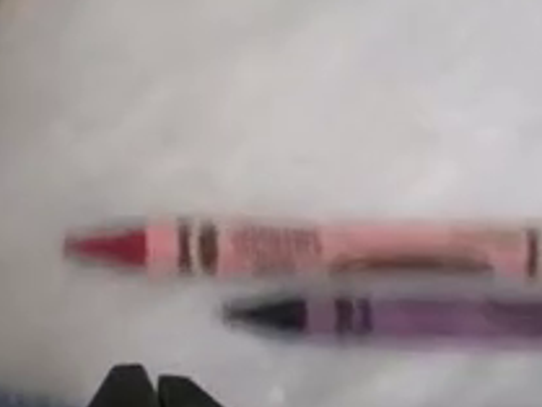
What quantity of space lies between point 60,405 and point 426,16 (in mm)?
103

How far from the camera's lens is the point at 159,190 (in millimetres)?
156

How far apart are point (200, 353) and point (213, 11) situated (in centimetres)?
6.5

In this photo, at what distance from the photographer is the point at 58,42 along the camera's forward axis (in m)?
0.15

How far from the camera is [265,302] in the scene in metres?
0.16

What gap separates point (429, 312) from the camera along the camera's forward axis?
0.542 ft

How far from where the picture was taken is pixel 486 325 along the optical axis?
0.17 metres

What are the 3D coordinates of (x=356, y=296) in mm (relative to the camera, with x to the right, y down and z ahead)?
(15, 18, 164)

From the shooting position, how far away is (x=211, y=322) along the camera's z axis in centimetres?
15.7

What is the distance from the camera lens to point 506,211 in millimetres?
178

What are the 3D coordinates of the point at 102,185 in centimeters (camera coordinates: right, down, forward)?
(-3.1, -0.3, 15.3)

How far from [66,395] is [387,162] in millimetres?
76

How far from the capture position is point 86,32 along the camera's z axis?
156 millimetres

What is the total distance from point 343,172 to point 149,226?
41 mm

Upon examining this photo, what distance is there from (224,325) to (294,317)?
13 mm

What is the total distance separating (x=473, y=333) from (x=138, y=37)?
0.272 ft

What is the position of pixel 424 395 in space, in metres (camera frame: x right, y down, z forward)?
(0.028, 0.037, 0.170)

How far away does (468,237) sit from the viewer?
0.565 ft
